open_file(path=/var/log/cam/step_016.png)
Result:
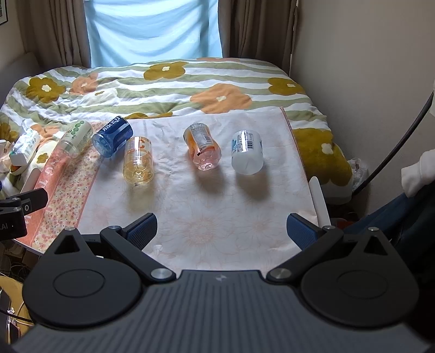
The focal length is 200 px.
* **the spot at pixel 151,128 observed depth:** 0.484 m
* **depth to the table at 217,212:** 0.341 m
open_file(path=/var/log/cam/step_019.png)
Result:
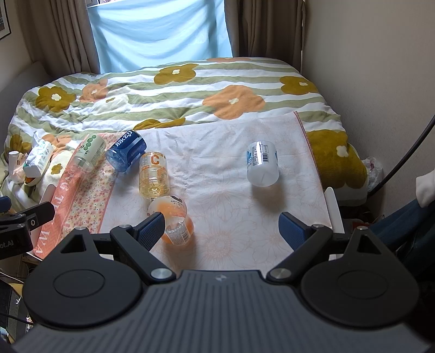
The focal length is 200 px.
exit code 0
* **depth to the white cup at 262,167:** 0.353 m
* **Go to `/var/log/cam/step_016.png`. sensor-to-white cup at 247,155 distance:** 0.360 m
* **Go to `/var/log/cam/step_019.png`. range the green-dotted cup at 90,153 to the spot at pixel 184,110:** 0.544 m
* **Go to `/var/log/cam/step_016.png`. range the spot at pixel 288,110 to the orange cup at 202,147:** 0.580 m
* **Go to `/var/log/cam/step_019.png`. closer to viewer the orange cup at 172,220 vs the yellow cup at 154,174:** the orange cup
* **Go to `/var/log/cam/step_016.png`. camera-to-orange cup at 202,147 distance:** 0.363 m
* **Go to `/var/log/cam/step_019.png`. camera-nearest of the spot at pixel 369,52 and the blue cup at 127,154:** the blue cup at 127,154
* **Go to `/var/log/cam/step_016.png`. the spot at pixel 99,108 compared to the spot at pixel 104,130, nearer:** the spot at pixel 104,130
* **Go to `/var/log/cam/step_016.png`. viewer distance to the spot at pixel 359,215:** 0.754 m
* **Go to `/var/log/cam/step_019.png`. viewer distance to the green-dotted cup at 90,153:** 0.416 m
